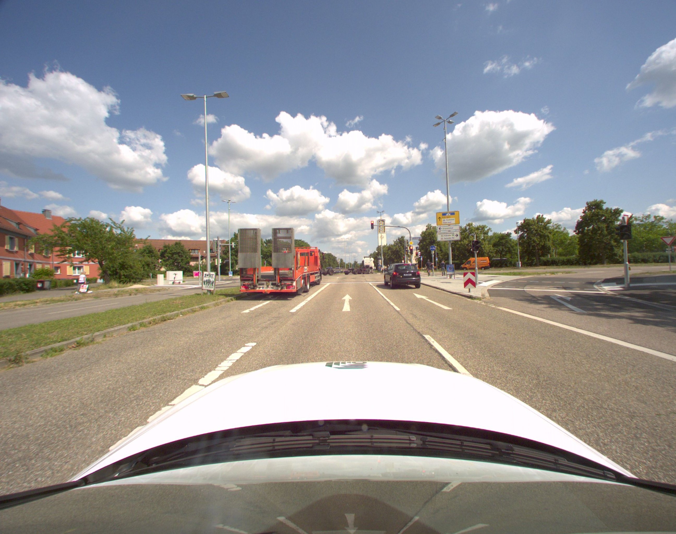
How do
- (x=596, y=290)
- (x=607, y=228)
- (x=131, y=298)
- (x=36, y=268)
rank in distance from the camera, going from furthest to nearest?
(x=607, y=228) → (x=36, y=268) → (x=131, y=298) → (x=596, y=290)

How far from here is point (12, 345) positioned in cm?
469

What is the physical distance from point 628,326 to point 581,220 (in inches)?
2191

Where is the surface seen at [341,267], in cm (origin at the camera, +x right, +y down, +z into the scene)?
(-23, 42, 4464)

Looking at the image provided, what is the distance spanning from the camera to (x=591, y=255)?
4740 centimetres

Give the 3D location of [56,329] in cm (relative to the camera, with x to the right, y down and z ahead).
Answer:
(-663, 147, 586)

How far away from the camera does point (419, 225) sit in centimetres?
2331

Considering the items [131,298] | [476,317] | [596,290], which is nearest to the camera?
[476,317]

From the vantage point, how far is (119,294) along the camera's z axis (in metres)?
17.3

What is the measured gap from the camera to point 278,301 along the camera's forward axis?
11010 millimetres

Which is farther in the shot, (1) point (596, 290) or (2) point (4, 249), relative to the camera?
(2) point (4, 249)

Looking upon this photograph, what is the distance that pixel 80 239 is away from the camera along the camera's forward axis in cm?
2104

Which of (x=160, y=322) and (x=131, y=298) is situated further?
(x=131, y=298)

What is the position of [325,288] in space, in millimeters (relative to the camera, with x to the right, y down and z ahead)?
(-1182, 1535, 16890)

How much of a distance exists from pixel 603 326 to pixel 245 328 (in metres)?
8.52

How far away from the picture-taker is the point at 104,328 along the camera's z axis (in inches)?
235

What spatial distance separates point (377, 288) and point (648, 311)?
437 inches

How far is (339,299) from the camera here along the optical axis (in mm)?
11265

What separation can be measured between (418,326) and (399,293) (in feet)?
22.9

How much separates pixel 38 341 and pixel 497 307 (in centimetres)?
1166

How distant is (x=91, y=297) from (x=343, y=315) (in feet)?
58.7

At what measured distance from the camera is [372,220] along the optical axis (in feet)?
84.6

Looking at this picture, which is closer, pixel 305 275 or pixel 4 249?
pixel 305 275
